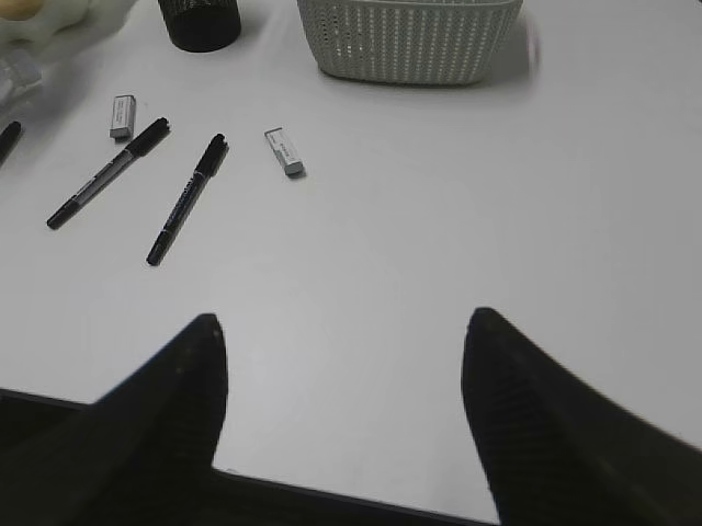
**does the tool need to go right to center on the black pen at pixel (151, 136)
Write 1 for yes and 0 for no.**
0

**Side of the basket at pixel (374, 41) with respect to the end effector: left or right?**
right

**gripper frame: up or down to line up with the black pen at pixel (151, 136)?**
down

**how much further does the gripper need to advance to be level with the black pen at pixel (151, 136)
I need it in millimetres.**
379

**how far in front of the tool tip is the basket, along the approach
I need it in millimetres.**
412

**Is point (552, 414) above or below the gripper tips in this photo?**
below

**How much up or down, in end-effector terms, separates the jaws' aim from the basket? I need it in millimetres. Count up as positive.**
38

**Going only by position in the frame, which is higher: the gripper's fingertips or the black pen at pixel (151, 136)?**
the black pen at pixel (151, 136)

